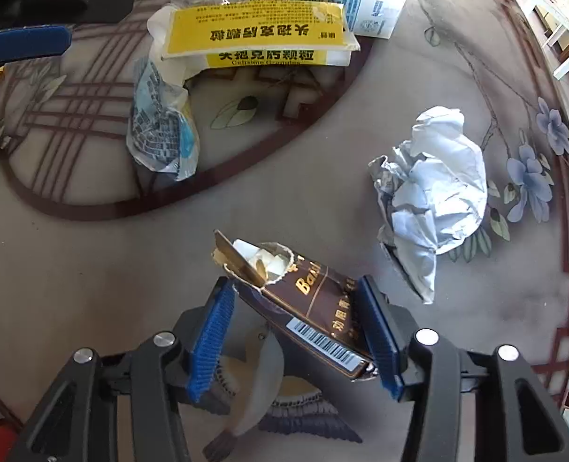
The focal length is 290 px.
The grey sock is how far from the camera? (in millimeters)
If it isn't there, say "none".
none
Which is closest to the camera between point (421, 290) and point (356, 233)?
Point (421, 290) is nearer.
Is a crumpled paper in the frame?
Yes
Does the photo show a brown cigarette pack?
Yes
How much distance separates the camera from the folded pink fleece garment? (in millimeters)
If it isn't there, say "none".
none
